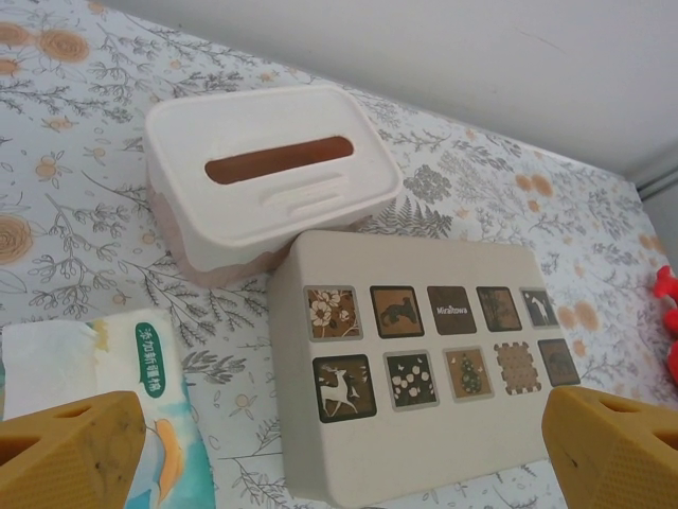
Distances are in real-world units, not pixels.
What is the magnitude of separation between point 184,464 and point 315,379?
0.089 metres

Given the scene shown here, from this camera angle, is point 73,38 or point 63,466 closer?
point 63,466

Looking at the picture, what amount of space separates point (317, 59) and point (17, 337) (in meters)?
0.457

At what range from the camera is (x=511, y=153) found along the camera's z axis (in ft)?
2.043

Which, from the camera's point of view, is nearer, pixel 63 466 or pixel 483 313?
pixel 63 466

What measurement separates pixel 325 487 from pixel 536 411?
0.180 metres

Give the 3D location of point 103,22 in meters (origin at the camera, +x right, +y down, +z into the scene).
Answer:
(-0.231, -0.231, 0.412)

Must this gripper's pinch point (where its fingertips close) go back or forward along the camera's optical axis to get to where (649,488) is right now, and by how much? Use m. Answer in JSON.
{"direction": "back", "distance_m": 0.030}

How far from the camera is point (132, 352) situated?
24.3 centimetres

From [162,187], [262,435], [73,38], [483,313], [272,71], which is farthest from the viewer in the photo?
[272,71]

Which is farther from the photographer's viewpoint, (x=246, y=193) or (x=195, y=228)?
(x=246, y=193)

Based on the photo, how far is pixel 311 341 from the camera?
266 mm

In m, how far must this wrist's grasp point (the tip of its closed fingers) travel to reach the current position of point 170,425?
0.188

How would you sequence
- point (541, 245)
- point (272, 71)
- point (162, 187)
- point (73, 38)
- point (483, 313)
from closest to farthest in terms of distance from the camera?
point (162, 187) < point (483, 313) < point (73, 38) < point (272, 71) < point (541, 245)

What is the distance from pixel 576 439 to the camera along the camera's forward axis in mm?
82

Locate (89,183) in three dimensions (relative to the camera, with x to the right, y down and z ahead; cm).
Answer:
(-20.0, -5.8, 33.7)

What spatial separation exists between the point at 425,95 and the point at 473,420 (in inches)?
18.12

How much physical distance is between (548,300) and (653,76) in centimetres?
43.2

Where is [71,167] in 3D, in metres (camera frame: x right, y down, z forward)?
(-0.214, -0.071, 0.337)

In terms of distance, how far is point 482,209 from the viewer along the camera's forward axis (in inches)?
21.04

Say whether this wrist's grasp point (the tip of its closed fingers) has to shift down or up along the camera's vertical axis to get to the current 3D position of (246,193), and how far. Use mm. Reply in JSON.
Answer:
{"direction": "up", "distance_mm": 78}

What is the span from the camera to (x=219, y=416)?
0.303 m

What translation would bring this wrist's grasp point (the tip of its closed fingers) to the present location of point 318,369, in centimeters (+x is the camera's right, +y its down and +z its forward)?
(-1.2, 3.7, 16.7)

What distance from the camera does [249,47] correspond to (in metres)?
0.512

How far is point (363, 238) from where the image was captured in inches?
12.58

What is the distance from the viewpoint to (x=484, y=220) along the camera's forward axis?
52.7 centimetres

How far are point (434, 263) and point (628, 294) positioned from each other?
42.5cm
